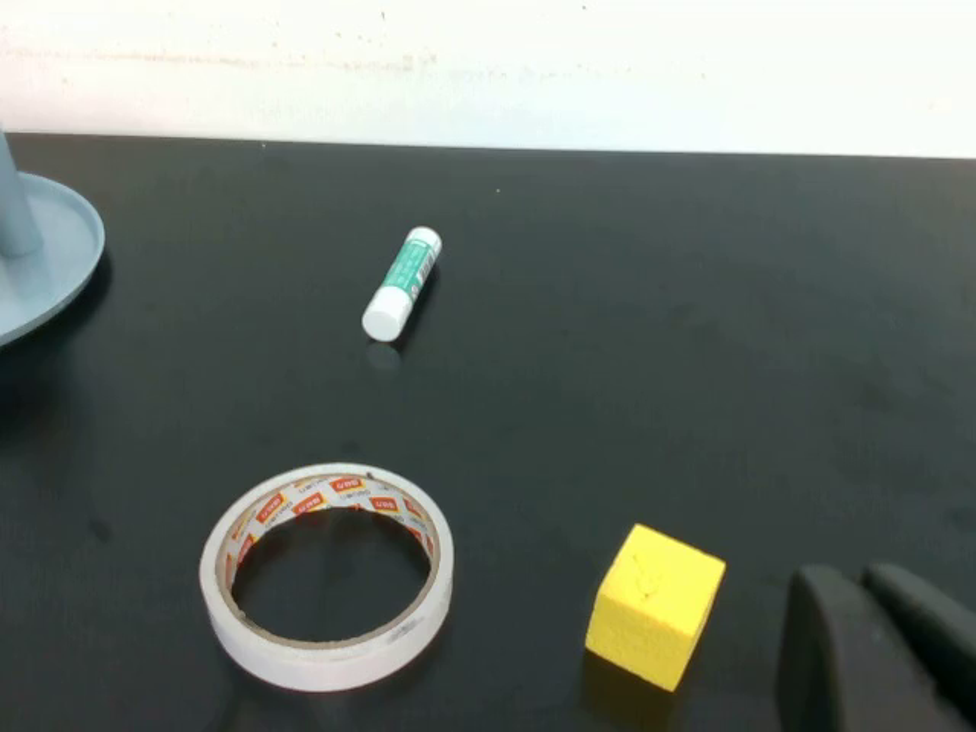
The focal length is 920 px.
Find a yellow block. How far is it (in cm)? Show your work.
Position in the image: (659, 587)
Edge pixels: (624, 667), (680, 543)
Apparent size = √((680 − 624)² + (667 − 543)²) = 136 px
Real size ≈ 5.1 cm
Depth = focal length × real size / apparent size = 920 × 5.1 / 136 = 34.5 cm
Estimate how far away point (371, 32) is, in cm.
61.8
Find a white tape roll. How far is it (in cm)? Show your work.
Position in the image: (296, 664)
Edge pixels: (200, 577), (452, 577)
Apparent size = 452 − 200 = 252 px
Real size ≈ 9.5 cm
Depth = focal length × real size / apparent size = 920 × 9.5 / 252 = 34.7 cm
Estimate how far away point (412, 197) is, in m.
0.602
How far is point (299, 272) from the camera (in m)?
0.533
